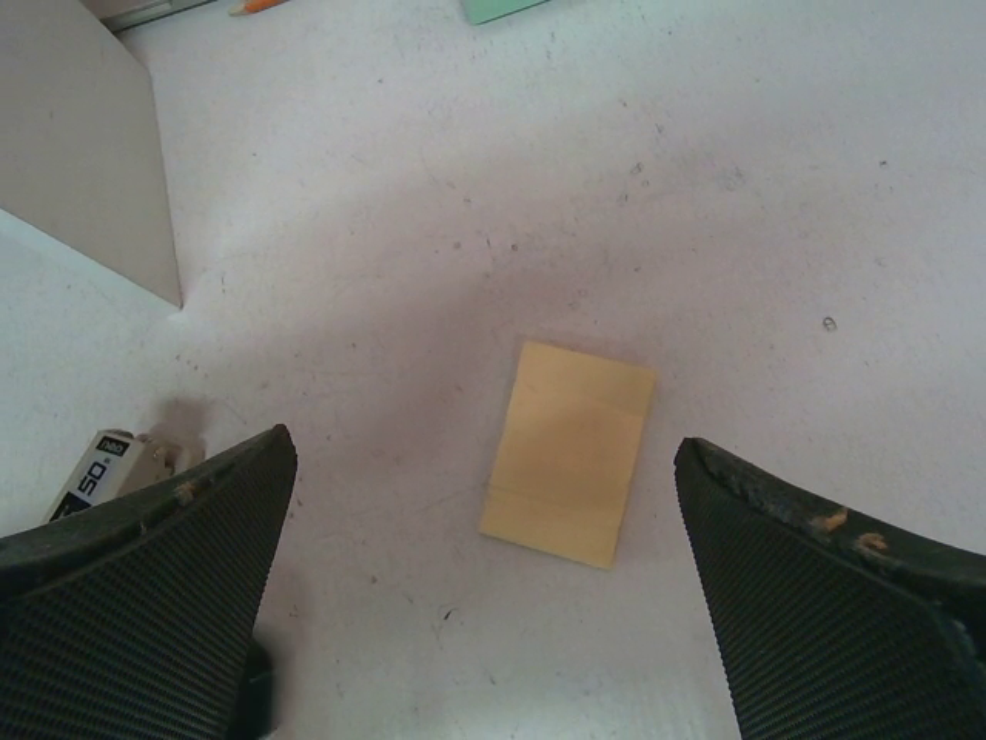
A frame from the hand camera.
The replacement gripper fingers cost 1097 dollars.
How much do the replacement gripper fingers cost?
The replacement gripper fingers cost 1097 dollars.

the depth at the yellow sticky note at column 570, row 450? In m, please.
0.229

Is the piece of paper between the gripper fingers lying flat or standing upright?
It is lying flat on the surface.

Would the yellow sticky note at column 570, row 450 go between two walls 0.03 m apart? (Y/N)
N

What is the length of the yellow sticky note at column 570, row 450 at its widest or tallest, whichever is longer? In m, please.
0.075

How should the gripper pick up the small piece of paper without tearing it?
Gently, by an edge

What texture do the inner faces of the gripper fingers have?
They are covered in fine parallel ridges.

